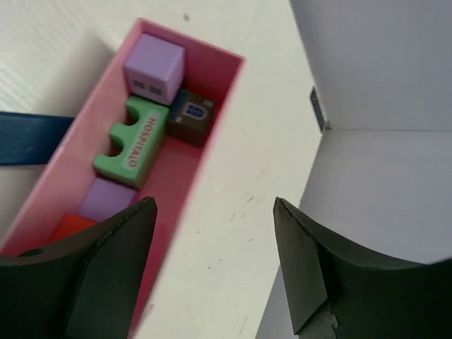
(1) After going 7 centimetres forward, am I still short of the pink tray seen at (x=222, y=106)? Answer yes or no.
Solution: Yes
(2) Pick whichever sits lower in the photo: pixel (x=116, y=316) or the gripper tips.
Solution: Pixel (x=116, y=316)
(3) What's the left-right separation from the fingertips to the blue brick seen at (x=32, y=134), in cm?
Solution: Left 10.7 centimetres
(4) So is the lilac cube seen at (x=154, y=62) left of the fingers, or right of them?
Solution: Left
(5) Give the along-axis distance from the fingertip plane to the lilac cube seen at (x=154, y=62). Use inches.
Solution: 3.3 inches
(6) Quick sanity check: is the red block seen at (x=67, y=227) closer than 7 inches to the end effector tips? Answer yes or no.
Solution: Yes
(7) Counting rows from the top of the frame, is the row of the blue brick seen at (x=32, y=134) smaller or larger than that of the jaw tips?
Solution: Smaller
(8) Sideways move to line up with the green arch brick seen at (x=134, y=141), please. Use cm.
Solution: Left 5.5 centimetres
